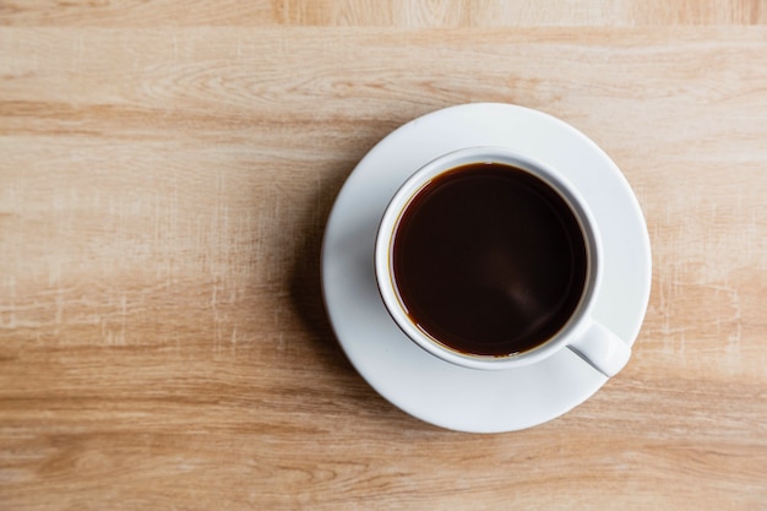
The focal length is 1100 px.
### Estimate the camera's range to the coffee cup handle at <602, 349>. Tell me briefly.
Maybe 431 mm.

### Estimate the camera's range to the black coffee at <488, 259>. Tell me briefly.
Maybe 459 mm.

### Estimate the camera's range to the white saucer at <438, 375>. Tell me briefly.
Maybe 482 mm.

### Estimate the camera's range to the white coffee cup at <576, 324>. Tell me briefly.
Maybe 438 mm.

